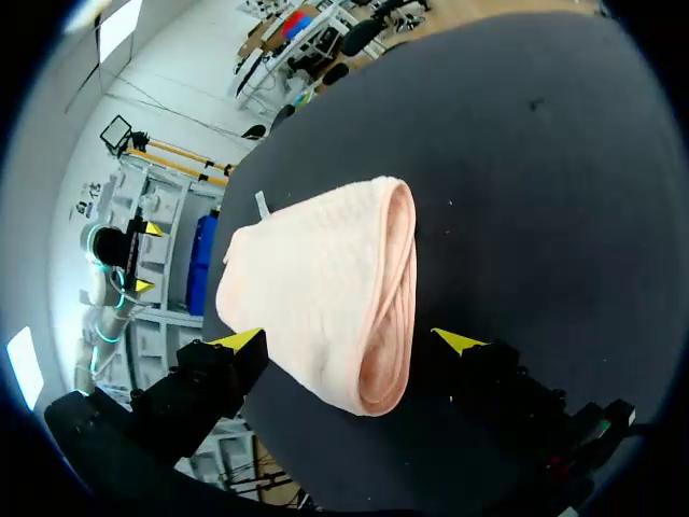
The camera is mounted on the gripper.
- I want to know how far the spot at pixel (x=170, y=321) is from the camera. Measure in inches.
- around 55.5 in
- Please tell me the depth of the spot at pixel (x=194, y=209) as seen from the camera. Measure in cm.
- around 185.1 cm
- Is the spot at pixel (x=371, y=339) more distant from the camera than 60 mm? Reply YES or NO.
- YES
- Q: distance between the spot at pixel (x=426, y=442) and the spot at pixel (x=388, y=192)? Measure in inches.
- around 7.5 in
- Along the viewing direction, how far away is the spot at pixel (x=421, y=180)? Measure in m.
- around 0.176 m
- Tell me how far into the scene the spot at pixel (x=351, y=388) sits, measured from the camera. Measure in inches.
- around 5.0 in
